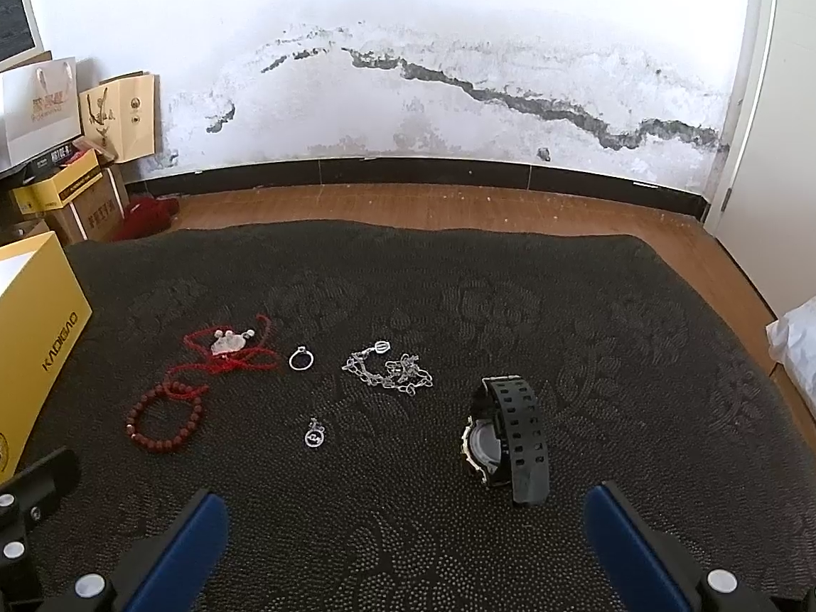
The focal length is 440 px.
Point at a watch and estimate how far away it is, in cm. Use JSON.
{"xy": [502, 441], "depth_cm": 22.7}
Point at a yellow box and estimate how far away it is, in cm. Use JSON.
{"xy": [75, 178], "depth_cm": 101.9}
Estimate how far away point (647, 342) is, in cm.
35.4
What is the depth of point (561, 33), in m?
1.079
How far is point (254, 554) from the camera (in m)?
0.231
